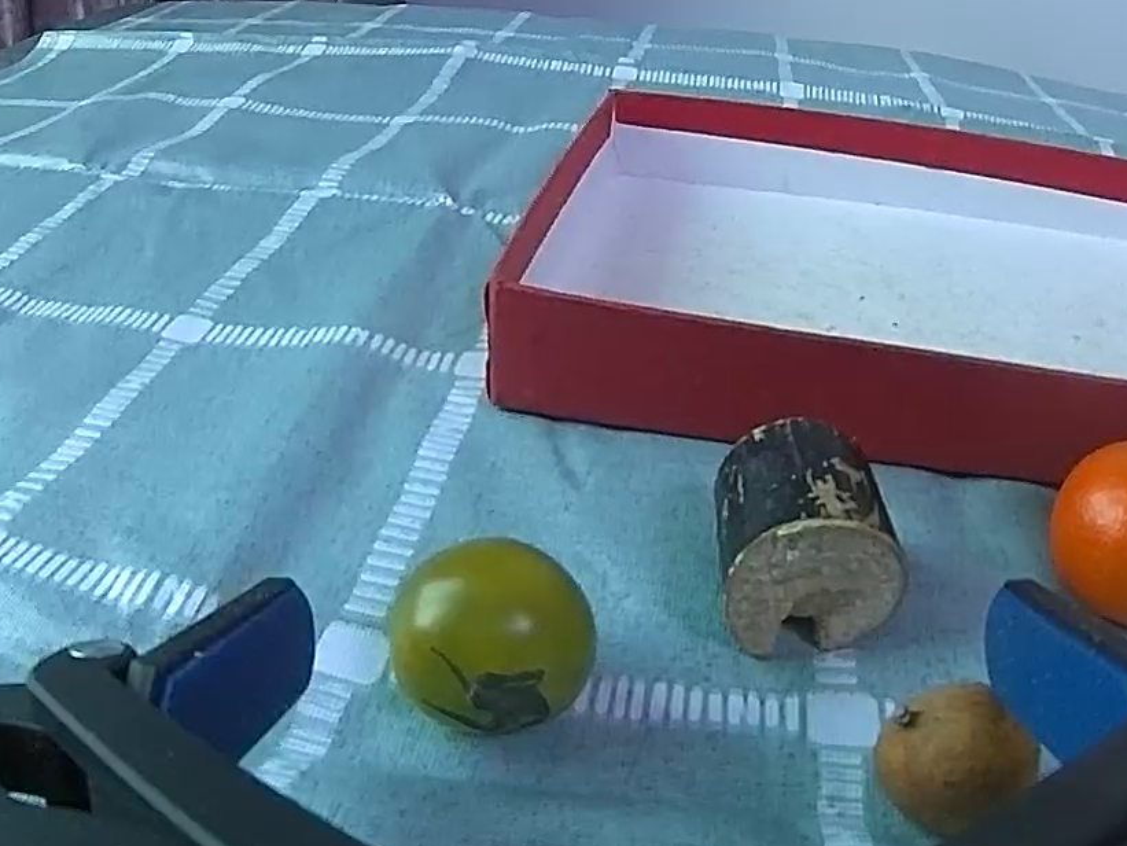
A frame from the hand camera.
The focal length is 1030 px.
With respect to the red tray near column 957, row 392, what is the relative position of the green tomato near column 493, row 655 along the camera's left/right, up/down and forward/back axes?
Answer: Left by 0.093 meters, then down by 0.037 meters, then back by 0.073 meters
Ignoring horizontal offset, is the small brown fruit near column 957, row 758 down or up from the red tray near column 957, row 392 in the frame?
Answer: Down
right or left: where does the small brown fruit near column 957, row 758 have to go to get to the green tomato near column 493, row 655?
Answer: Left
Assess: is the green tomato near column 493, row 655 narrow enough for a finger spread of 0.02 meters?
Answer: Nope
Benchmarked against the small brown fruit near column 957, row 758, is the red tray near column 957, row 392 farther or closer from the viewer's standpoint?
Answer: Farther
